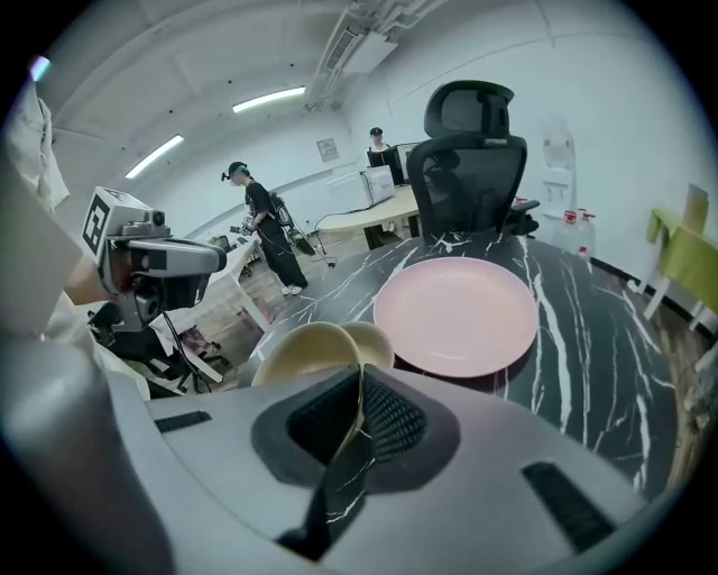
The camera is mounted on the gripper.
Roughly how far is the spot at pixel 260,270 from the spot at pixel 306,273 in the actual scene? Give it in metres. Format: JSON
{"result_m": 1.631}
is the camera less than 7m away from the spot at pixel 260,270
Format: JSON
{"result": true}
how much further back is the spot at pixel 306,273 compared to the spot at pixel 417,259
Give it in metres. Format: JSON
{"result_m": 2.040}
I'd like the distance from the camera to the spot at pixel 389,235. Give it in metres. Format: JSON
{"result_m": 0.888}
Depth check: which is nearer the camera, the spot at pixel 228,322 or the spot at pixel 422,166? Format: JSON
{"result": "spot at pixel 422,166"}
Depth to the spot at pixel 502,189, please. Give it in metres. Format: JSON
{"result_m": 0.469}
